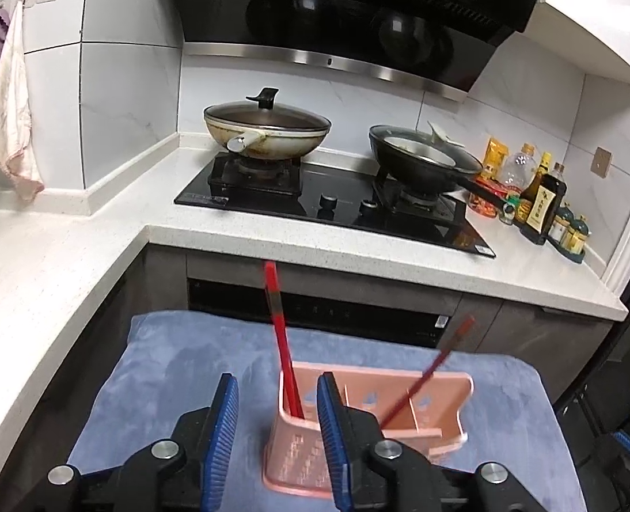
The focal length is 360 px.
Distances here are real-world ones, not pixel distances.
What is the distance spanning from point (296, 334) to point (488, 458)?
33.6cm

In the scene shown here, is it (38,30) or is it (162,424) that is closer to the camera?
(162,424)

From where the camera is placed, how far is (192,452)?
7.2cm

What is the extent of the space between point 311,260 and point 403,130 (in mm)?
537

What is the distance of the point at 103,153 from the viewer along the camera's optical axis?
63.7 centimetres

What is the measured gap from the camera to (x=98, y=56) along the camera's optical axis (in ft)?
1.69

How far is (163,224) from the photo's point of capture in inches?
24.73

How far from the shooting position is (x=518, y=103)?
40.83 inches

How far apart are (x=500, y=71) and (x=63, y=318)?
1.36 m

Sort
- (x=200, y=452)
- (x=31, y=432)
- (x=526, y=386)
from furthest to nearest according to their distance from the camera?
(x=526, y=386)
(x=31, y=432)
(x=200, y=452)

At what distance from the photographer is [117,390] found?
0.37 m

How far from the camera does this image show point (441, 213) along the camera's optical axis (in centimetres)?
91.8

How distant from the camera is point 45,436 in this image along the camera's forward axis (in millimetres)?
317

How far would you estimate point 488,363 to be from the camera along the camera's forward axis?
21.42 inches

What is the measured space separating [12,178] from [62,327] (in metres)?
0.42

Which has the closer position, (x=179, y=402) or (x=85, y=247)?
(x=179, y=402)

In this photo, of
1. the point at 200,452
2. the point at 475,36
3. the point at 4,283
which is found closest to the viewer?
the point at 200,452

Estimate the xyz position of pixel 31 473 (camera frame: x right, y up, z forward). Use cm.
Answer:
(-35.2, -26.8, 27.3)

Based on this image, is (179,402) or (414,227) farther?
(414,227)

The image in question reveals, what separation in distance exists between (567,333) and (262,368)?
0.87 meters

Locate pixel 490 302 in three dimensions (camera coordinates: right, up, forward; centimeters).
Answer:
(40.9, -9.8, 74.4)

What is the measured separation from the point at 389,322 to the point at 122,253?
1.849 feet

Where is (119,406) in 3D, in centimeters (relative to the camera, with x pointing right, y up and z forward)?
(-23.2, -17.7, 34.9)
